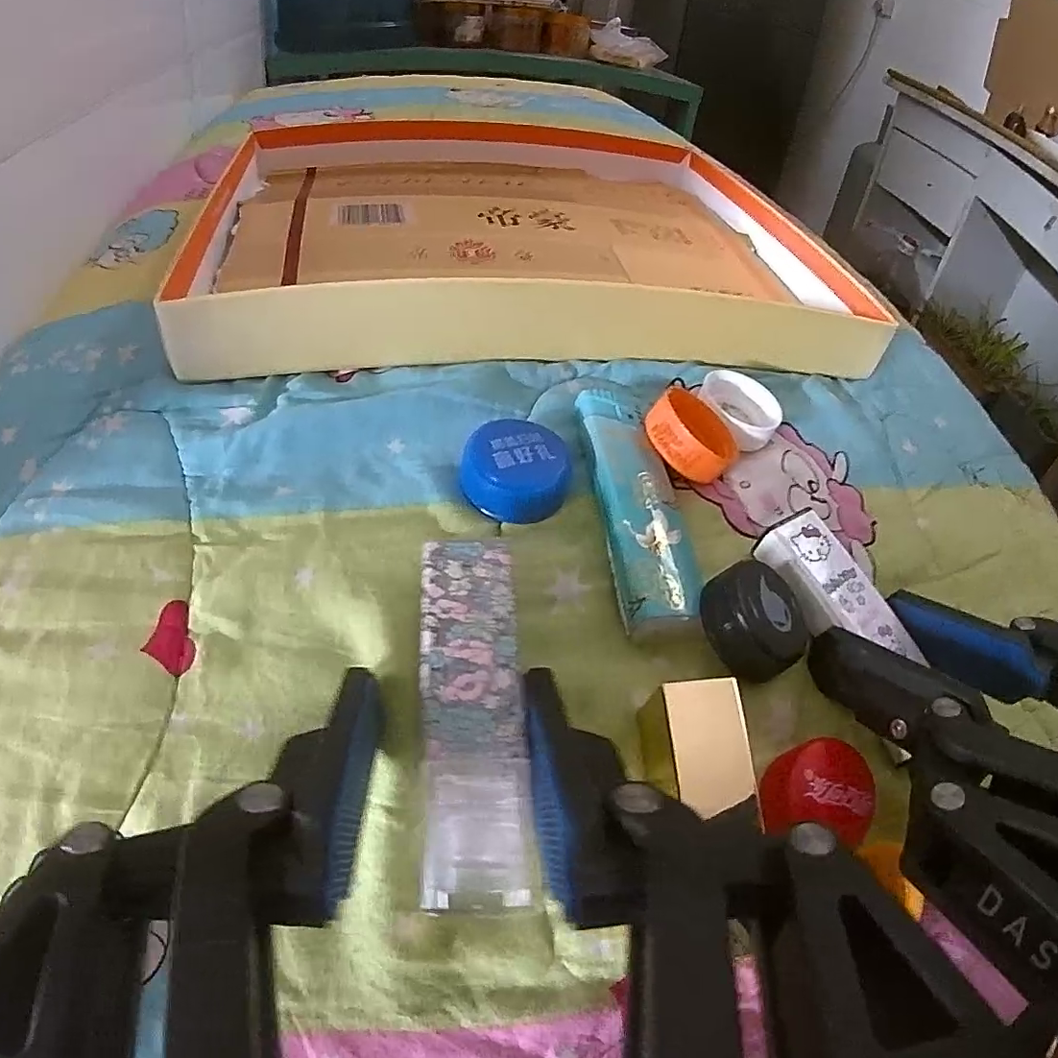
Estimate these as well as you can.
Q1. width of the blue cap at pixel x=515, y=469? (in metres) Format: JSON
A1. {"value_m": 0.031}

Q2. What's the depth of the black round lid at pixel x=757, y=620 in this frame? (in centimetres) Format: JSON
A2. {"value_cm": 12.2}

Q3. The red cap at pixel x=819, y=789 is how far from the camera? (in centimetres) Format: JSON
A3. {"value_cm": 10.2}

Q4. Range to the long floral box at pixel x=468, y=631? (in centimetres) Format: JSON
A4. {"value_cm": 12.6}

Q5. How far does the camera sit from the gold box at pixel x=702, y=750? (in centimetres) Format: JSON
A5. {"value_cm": 10.3}

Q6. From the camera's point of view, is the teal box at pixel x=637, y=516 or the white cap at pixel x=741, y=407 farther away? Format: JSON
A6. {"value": "white cap"}

